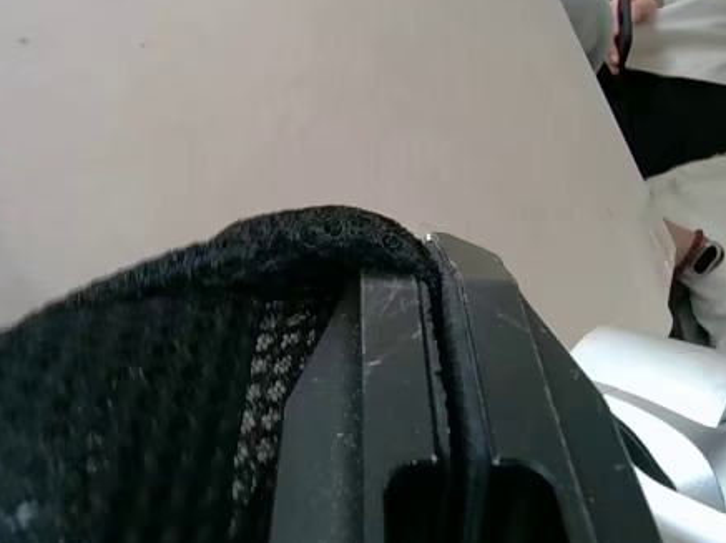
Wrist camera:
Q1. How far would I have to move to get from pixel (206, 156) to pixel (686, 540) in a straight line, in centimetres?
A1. Close to 14.5 cm.

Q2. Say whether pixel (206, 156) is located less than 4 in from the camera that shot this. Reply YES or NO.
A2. NO

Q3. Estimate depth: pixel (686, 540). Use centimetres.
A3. I'd say 11.1 cm.

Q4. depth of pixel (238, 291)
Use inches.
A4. Estimated at 3.9 in.

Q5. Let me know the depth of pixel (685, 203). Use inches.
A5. Approximately 35.6 in.

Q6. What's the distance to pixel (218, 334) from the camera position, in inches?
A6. 3.7 in.

